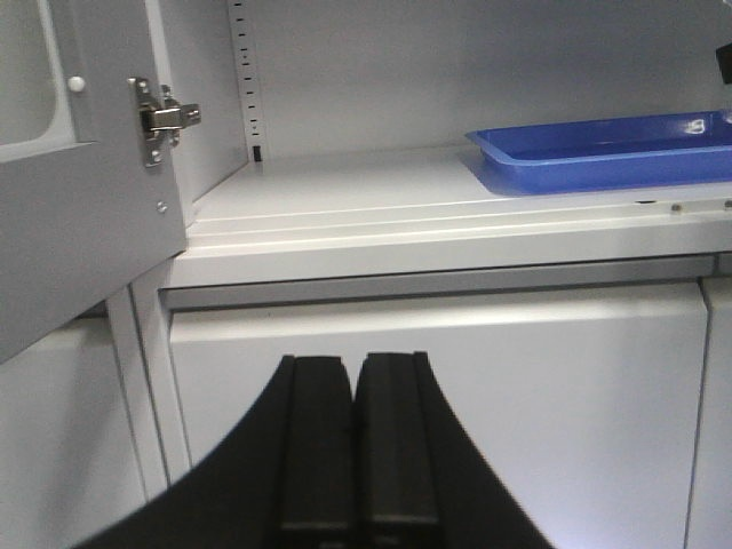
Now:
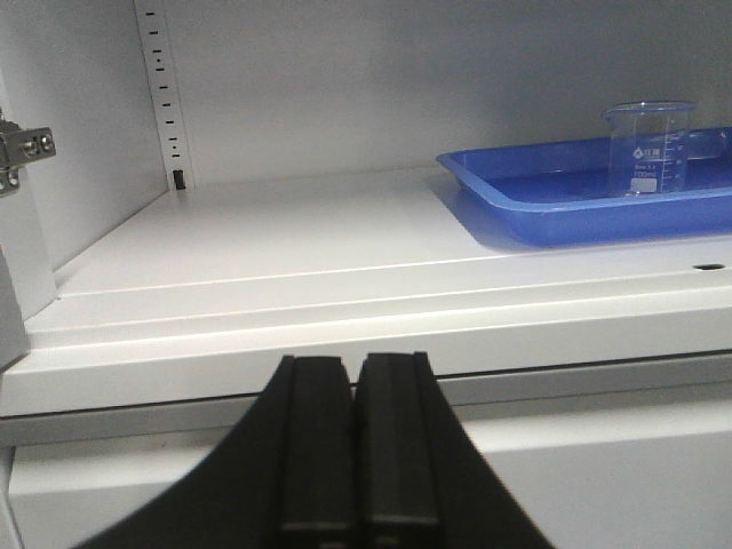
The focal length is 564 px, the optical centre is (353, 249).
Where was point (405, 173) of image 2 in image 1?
[441, 149]
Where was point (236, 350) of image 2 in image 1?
[321, 247]
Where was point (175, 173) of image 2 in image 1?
[254, 148]
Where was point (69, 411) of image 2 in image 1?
[214, 284]
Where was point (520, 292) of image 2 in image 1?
[511, 217]
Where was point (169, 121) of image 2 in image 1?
[251, 106]
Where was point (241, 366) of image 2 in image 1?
[324, 257]
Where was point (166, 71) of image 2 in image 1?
[250, 66]
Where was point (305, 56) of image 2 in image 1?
[361, 53]
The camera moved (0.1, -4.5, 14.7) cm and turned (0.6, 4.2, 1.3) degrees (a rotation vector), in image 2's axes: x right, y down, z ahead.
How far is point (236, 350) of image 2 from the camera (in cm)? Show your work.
Match in image 1: (321, 247)
Lens distortion: small
Without the rotation = (321, 247) rotated by (-0.6, -4.2, -1.3) degrees = (279, 254)
Disparity in y = 254 - 350 = -96 px
Pixels from centre = 254 - 249 = 5 px
Depth = (focal length * move down - pixels from centre * move ahead) / disparity = (564 * (-4.5) - 5 * 14.7) / (-96) = (-2538 - 73.5) / (-96) = -2611.5 / (-96) = 27.2 cm
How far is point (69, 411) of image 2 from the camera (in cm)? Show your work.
Match in image 1: (214, 284)
Lens distortion: small
Without the rotation = (214, 284) rotated by (-0.6, -4.2, -1.3) degrees = (170, 294)
Disparity in y = 294 - 411 = -117 px
Pixels from centre = 294 - 249 = 45 px
Depth = (focal length * move down - pixels from centre * move ahead) / disparity = (564 * (-4.5) - 45 * 14.7) / (-117) = (-2538 - 661.5) / (-117) = -3199.5 / (-117) = 27.3 cm
